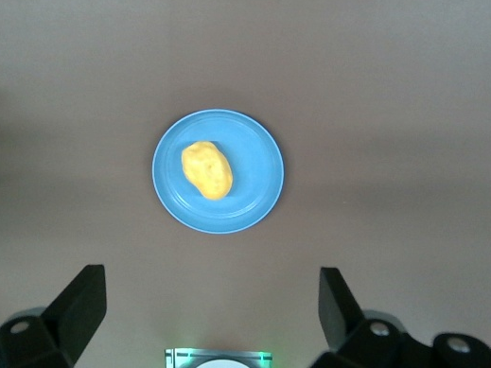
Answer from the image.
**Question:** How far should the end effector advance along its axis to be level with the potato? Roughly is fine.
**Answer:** 350 millimeters.

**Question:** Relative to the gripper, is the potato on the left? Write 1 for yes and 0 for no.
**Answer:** 1

